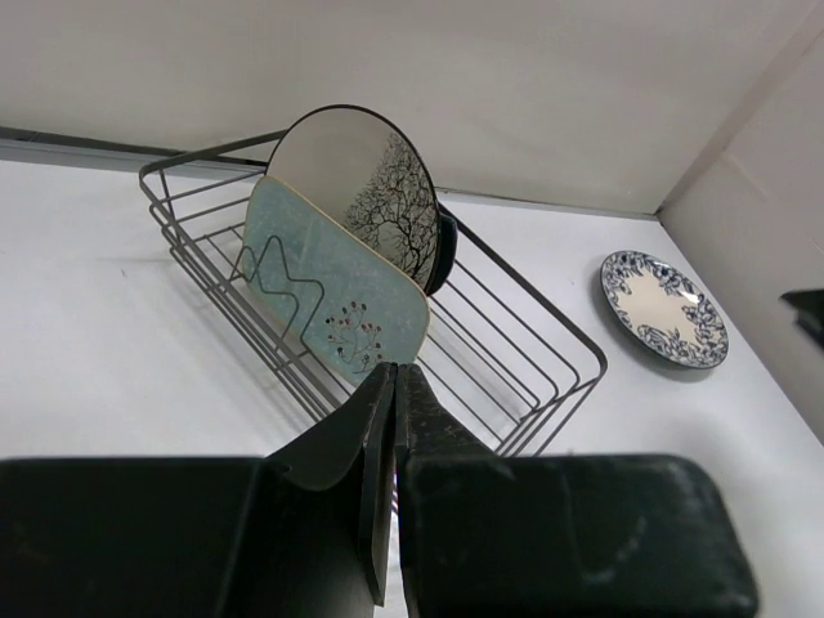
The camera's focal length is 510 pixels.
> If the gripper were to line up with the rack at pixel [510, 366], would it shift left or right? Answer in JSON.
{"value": "right"}
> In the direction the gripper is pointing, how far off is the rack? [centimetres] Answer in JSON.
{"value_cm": 23.9}
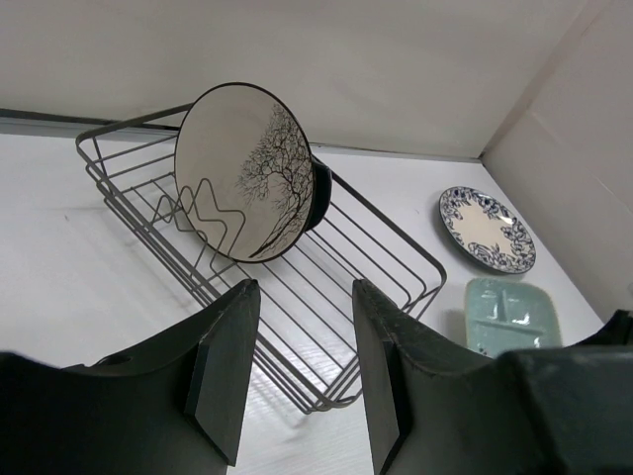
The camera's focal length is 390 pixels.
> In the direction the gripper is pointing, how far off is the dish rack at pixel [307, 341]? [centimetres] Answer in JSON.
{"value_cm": 12.6}
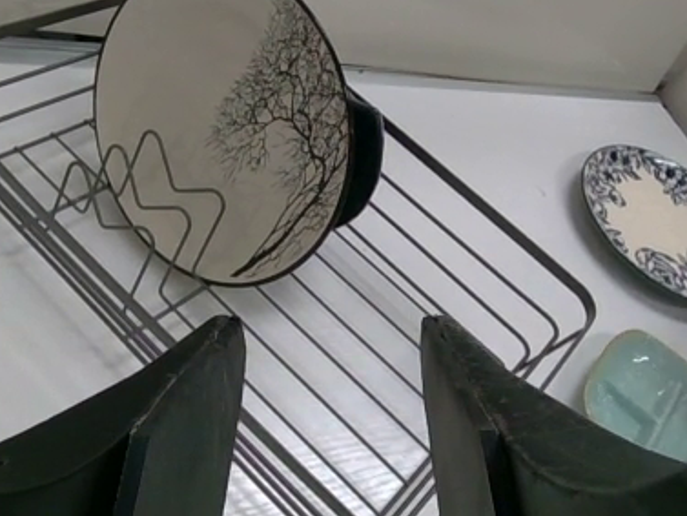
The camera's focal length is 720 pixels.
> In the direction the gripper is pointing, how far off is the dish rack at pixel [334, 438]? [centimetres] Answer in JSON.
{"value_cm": 12.0}
